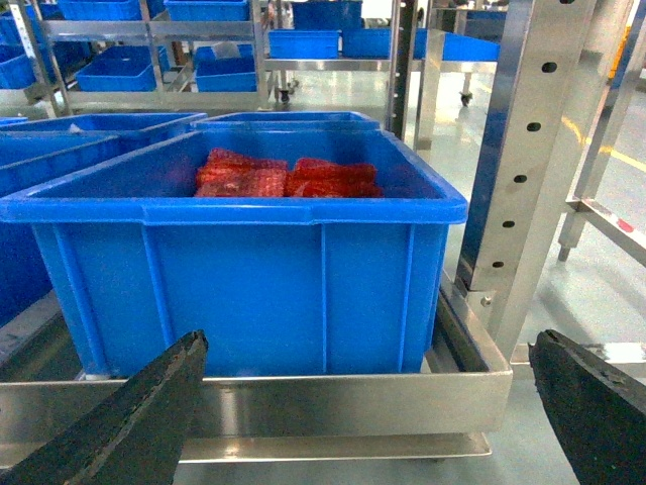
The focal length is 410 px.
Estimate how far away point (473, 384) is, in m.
0.343
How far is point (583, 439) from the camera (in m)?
0.084
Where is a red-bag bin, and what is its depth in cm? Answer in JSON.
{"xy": [242, 264], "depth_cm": 31.1}
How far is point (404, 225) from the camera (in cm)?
29.9
